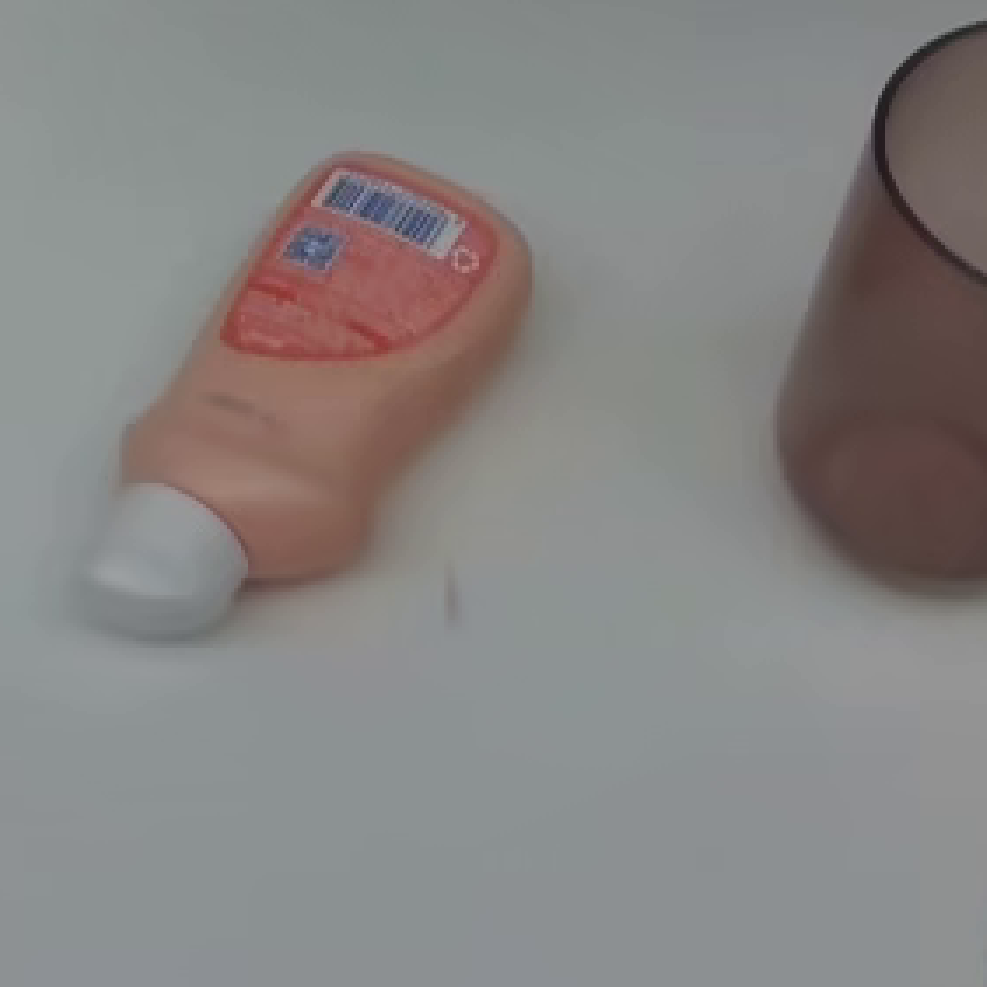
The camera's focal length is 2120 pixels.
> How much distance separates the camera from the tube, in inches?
16.3 inches
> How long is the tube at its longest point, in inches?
4.5 inches
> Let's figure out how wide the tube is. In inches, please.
1.9 inches
